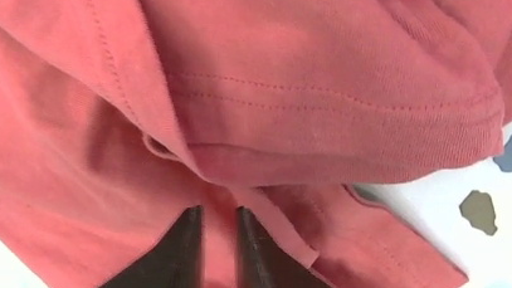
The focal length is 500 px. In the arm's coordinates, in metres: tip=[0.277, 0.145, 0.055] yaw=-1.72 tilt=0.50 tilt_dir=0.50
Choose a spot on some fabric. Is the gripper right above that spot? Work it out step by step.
Fabric: pixel (102, 42)
Spot straight below the gripper: (242, 179)
Gap right in the image ~ -0.035 m
Gap up in the image ~ 0.050 m
Image right, in the arm's axes = (cos(yaw), sin(yaw)) = (cos(-1.72), sin(-1.72)) = (-0.149, -0.989)
Image up, in the arm's axes = (-sin(yaw), cos(yaw)) = (0.989, -0.149)
Move = gap right * image right + gap up * image up = -0.035 * (-0.149, -0.989) + 0.050 * (0.989, -0.149) = (0.055, 0.027) m
New position = tip + move = (0.277, 0.145) + (0.055, 0.027) = (0.332, 0.172) m
Length of the move = sqrt(0.055**2 + 0.027**2) = 0.061 m
Lined up (within 0.02 m)? 0.061 >= 0.02, so no
